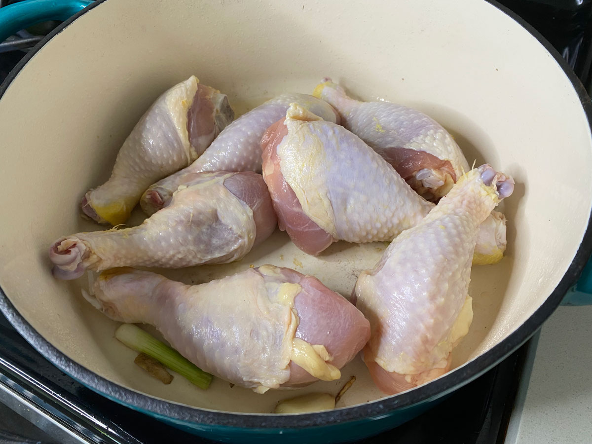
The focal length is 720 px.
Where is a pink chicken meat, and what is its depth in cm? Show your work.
Pixel: (243, 322)
Edge pixels: (92, 296), (364, 343)
Apparent size = sqrt((364 - 92)^2 + (343 - 296)^2) = 276 px
Real size: about 13.2 cm
Distance from the camera = focal length * real size / apparent size = 720 * 13.2 / 276 = 34.4 cm
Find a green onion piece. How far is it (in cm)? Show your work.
Pixel: (162, 353)
Edge pixels: (117, 328), (210, 382)
Apparent size = sqrt((210 - 117)^2 + (382 - 328)^2) = 108 px
Real size: about 5.6 cm
Distance from the camera = focal length * real size / apparent size = 720 * 5.6 / 108 = 37.3 cm
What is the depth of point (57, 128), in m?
0.393
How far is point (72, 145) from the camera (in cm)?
40.7
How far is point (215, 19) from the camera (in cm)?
43.6
